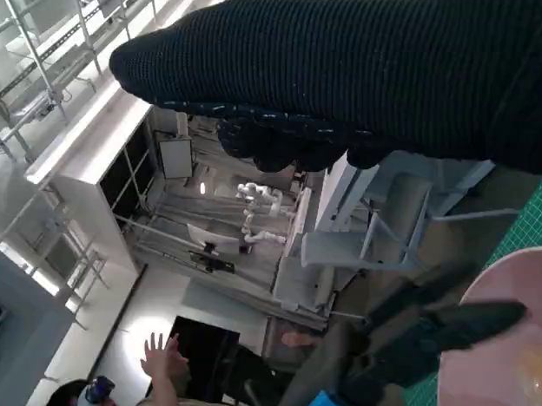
Q1. what is distance between the bowl at (509, 362) and the spot at pixel (529, 30)
Answer in m.
A1. 0.308

Q2. Does the gap between the lens and the glove at (360, 75) exceed 0.068 m? Write 1 for yes and 0 for no.
A2. 1

Q3. What is the true 3D distance from the spot at pixel (168, 186) to the glove at (360, 75) (m)?
A3. 4.387

Q4. how far away is the bowl at (509, 362) from the camera in this shot
Answer in m.
A4. 0.285

Q5. What is the Euclidean distance between the spot at pixel (432, 60) and the spot at pixel (321, 77) (m)?
A5. 0.026

Q6. Camera distance of the spot at pixel (168, 186) (m)?
A6. 4.277

Q7. How far does the spot at pixel (529, 30) lie from the point of view of this shot (m)?
A7. 0.069

